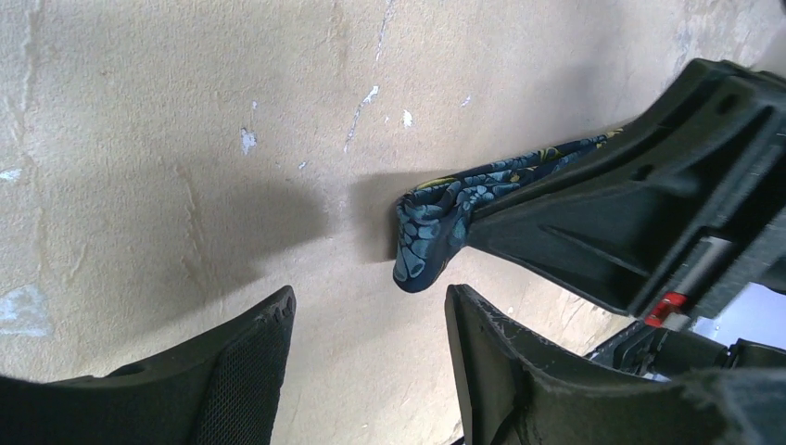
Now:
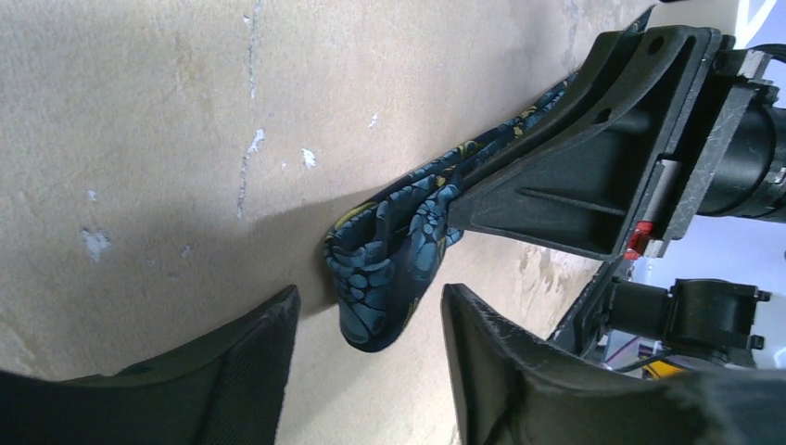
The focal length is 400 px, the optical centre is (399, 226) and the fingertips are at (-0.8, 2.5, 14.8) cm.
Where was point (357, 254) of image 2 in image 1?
[418, 209]
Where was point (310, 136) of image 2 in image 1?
[412, 101]
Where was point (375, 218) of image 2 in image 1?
[445, 190]
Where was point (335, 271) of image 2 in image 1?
[398, 216]
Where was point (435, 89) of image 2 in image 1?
[526, 87]
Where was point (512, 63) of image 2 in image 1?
[608, 79]
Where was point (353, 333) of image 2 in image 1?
[398, 271]
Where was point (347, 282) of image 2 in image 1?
[403, 227]
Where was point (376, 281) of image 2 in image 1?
[423, 234]
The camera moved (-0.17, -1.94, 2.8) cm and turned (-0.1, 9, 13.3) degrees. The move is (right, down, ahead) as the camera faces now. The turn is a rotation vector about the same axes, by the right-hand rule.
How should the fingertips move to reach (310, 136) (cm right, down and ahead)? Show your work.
Same point in image 1: (412, 101)
Lens distortion: small
With the camera's turn undone = (412, 101) rotated by (0.1, -9, -13.3) degrees = (320, 106)
Shift in y = 106 - 136 = -30 px
Pixels from centre = 106 - 226 = -120 px
Depth = (focal length * move down - pixels from centre * move ahead) / shift = (400 * (-1.94) - (-120) * 2.8) / (-30) = (-776 - (-336)) / (-30) = -440 / (-30) = 14.7 cm
Right of the camera = (x - centre x) * depth / focal length = (310 - 399) * 14.7 / 400 = -3.3 cm
Down from the camera = (y - centre y) * depth / focal length = (136 - 226) * 14.7 / 400 = -3.3 cm
Offset = (right, down, depth) - fingertips = (-3.3, -3.3, 14.7) - (-0.8, 2.5, 14.8) = (-2.5, -5.8, -0.1) cm
If I closed now, would that point be between the fingertips? no
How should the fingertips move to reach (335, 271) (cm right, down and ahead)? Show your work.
Same point in image 1: (398, 216)
Lens distortion: small
With the camera's turn undone = (398, 216) rotated by (0.1, -9, -13.3) degrees = (333, 223)
Shift in y = 223 - 271 = -48 px
Pixels from centre = 223 - 226 = -3 px
Depth = (focal length * move down - pixels from centre * move ahead) / shift = (400 * (-1.94) - (-3) * 2.8) / (-48) = (-776 - (-8.4)) / (-48) = -767.6 / (-48) = 16.0 cm
Right of the camera = (x - centre x) * depth / focal length = (335 - 399) * 16.0 / 400 = -2.6 cm
Down from the camera = (y - centre y) * depth / focal length = (271 - 226) * 16.0 / 400 = 1.8 cm
Offset = (right, down, depth) - fingertips = (-2.6, 1.8, 16.0) - (-0.8, 2.5, 14.8) = (-1.8, -0.7, 1.2) cm
If I closed now, would that point be between the fingertips? maybe
